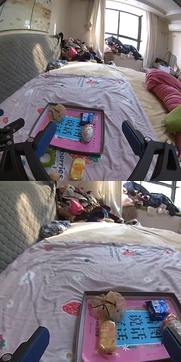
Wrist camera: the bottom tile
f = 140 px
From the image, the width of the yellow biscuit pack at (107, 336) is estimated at 4 cm.
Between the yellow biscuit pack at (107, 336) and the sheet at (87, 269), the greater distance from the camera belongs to the sheet.
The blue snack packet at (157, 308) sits 38 cm from the camera.
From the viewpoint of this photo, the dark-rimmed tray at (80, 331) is 32 cm away.
